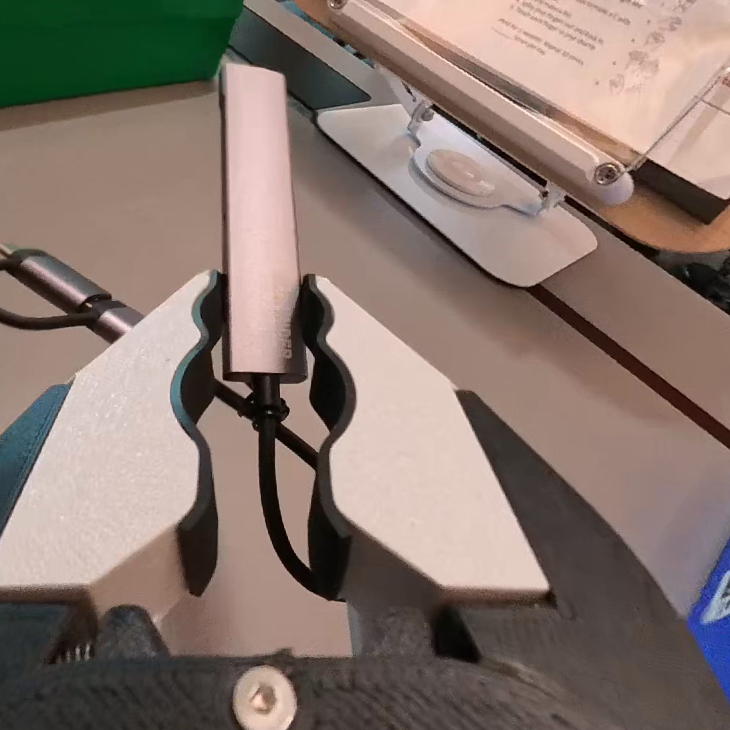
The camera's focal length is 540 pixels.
the depth at point (x=484, y=515), in inches?
Answer:
3.0 inches
the depth at point (x=359, y=396), in inches?
Answer:
3.7 inches
the depth at point (x=511, y=49), in inches?
Answer:
12.2 inches
the depth at point (x=720, y=39), in inches?
Answer:
11.5 inches
the depth at point (x=673, y=170), in inches?
Answer:
11.9 inches
the depth at point (x=460, y=356), in inches?
Answer:
12.9 inches
Depth to point (x=623, y=396), please. Measure in inches.
Answer:
14.5 inches
